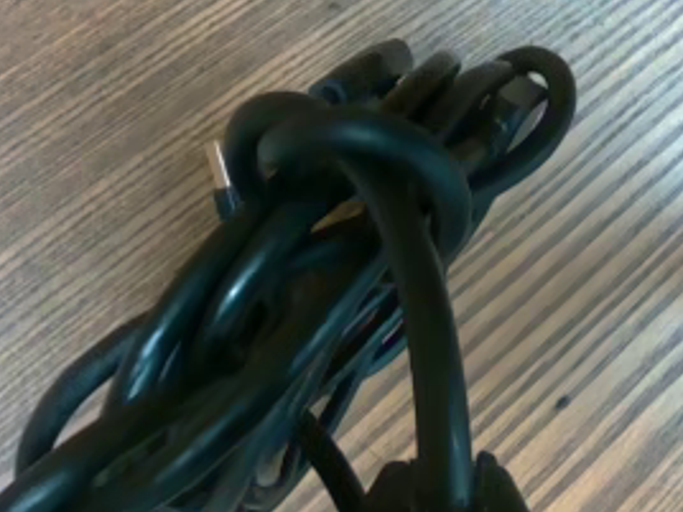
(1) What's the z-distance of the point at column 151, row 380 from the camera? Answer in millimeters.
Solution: 124 mm.
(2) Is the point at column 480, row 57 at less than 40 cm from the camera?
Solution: Yes.
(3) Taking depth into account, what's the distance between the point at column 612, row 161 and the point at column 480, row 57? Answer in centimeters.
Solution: 6 cm.
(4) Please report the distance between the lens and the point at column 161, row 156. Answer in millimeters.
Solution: 219 mm.
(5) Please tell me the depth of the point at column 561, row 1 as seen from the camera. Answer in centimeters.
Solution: 25 cm.
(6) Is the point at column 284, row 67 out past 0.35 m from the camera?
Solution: No.
